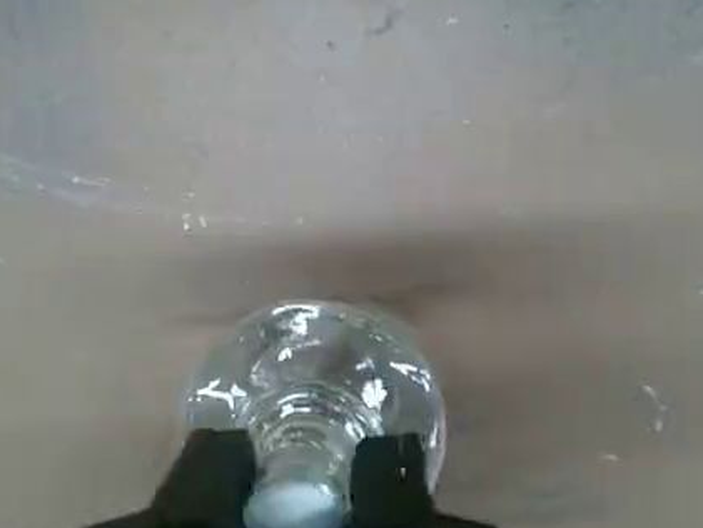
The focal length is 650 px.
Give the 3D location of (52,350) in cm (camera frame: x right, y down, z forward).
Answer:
(-10.6, 3.1, 22.8)

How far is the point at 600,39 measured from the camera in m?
0.214

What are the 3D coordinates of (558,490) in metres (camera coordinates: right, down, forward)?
(0.074, 0.082, 0.233)

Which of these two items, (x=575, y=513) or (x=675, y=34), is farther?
(x=575, y=513)

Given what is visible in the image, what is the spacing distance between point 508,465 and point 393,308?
71 millimetres

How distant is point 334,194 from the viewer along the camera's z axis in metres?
0.221

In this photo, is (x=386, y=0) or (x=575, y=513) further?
(x=575, y=513)

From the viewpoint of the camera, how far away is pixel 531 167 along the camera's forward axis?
0.219 metres

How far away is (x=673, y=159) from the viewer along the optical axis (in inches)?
8.58

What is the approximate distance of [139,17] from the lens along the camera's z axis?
8.42 inches

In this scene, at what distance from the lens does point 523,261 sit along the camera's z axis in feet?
0.731

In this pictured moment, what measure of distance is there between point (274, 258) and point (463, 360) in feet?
0.246

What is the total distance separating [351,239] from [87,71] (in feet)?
0.347

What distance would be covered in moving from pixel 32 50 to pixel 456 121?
5.70 inches

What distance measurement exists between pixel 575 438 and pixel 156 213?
0.549 feet

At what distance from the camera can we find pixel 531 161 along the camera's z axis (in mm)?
219

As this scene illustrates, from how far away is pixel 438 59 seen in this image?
0.705 feet

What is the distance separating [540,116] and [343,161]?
0.223ft

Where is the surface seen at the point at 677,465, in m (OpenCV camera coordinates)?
(0.117, 0.072, 0.231)

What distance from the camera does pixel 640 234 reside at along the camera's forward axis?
0.725 feet
